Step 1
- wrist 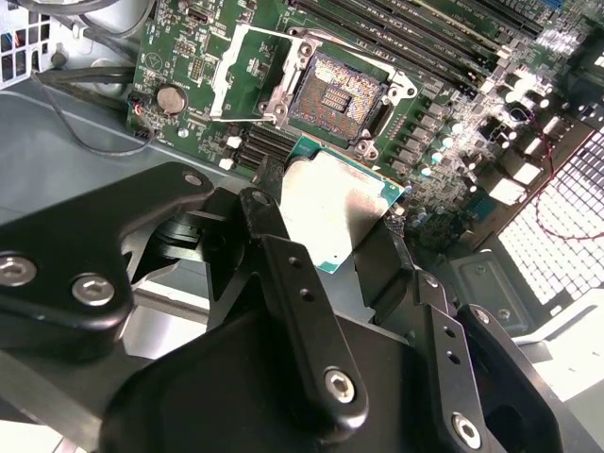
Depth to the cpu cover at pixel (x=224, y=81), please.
Around 275 mm.
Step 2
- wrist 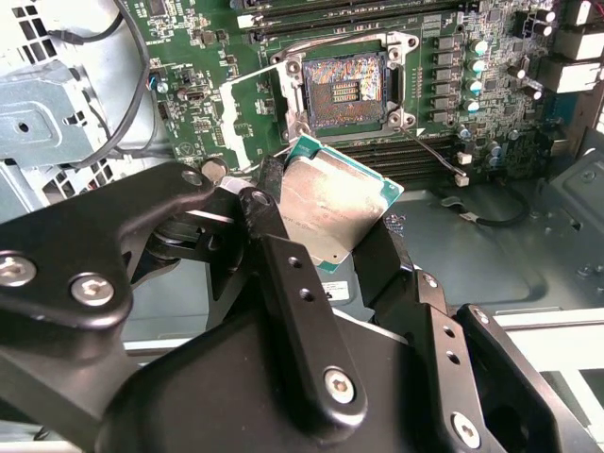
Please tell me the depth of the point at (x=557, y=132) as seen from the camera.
Around 275 mm.
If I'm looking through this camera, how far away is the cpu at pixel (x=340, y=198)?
Around 137 mm.
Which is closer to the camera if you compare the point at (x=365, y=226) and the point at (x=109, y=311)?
The point at (x=109, y=311).
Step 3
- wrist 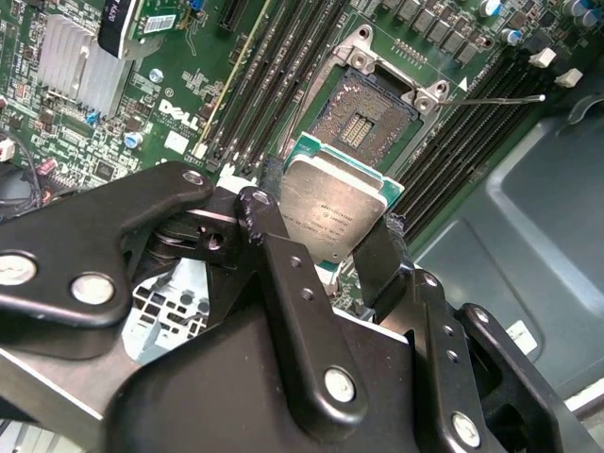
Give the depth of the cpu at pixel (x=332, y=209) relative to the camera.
Around 150 mm.
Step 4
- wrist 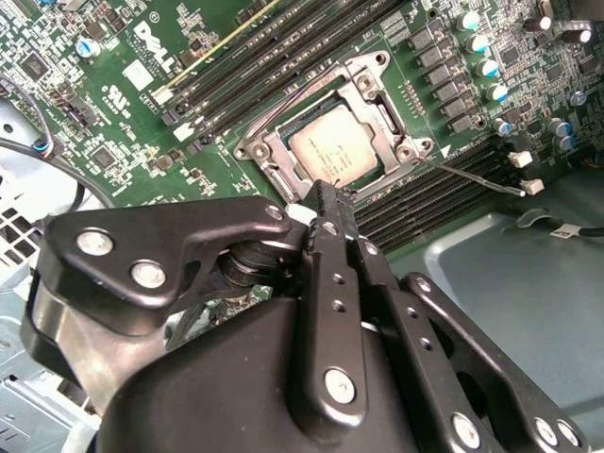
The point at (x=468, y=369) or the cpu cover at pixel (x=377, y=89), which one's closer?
The point at (x=468, y=369).
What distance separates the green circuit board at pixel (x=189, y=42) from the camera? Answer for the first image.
Around 260 mm.
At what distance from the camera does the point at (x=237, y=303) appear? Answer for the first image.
Around 97 mm.
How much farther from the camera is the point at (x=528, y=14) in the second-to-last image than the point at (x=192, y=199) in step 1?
96 mm.
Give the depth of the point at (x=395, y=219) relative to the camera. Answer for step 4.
Around 241 mm.
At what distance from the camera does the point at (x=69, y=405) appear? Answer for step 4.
Around 224 mm.
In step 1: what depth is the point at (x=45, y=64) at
Around 273 mm.
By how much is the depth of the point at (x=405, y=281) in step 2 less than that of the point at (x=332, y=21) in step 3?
83 mm.
